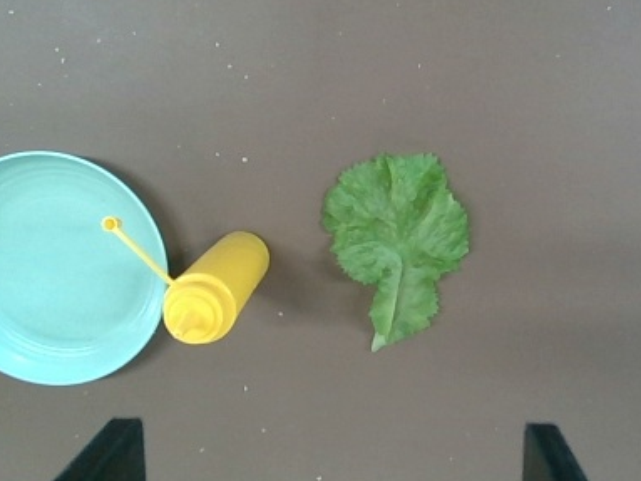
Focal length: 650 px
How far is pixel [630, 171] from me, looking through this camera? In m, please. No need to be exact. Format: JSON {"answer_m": 0.52}
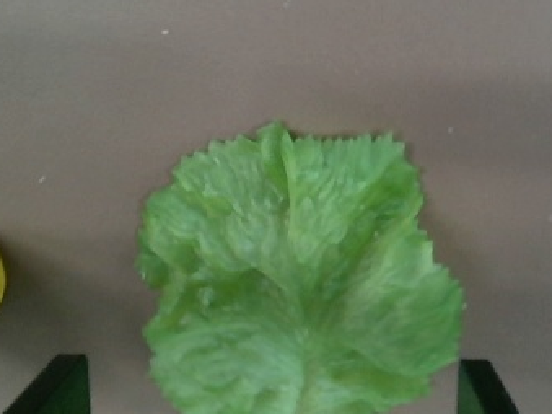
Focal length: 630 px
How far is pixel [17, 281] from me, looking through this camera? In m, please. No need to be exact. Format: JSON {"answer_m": 0.26}
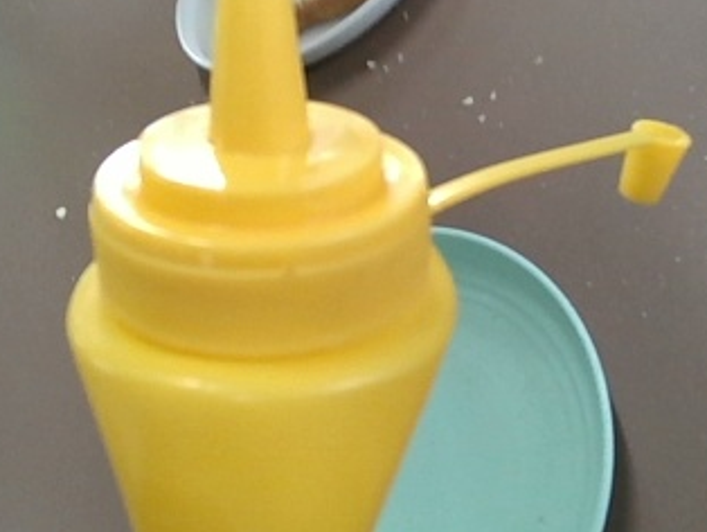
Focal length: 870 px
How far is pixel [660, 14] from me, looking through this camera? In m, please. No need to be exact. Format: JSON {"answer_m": 0.38}
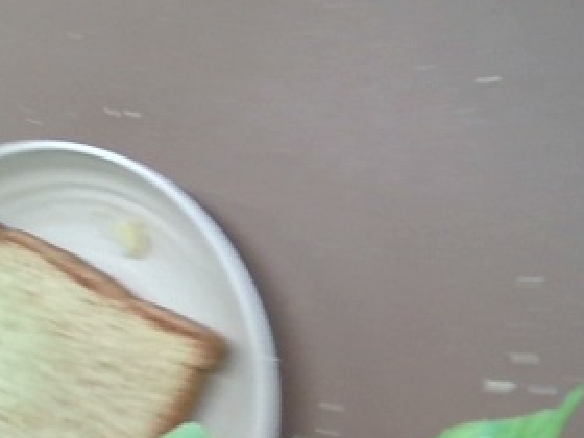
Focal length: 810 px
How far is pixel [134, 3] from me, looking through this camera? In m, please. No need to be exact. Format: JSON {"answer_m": 0.34}
